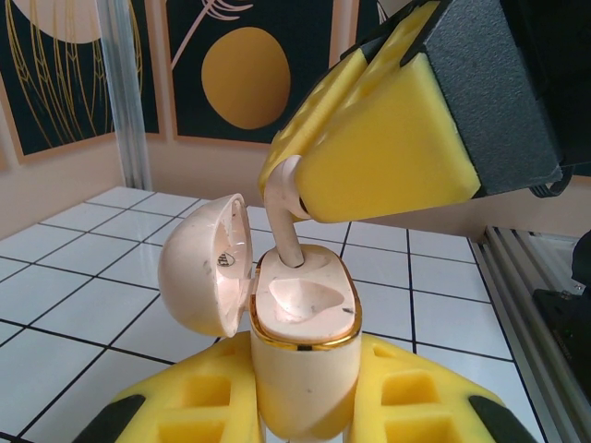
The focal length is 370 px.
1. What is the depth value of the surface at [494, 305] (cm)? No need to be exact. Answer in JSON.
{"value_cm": 46}
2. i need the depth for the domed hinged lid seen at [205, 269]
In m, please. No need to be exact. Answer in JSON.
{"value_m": 0.06}
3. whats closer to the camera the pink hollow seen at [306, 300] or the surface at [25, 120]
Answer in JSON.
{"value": "pink hollow seen at [306, 300]"}
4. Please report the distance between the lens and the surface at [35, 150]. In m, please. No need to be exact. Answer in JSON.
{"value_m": 0.58}
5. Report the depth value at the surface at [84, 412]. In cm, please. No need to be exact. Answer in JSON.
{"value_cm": 30}
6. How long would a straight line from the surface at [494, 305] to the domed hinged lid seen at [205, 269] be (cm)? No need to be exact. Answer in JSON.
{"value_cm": 49}
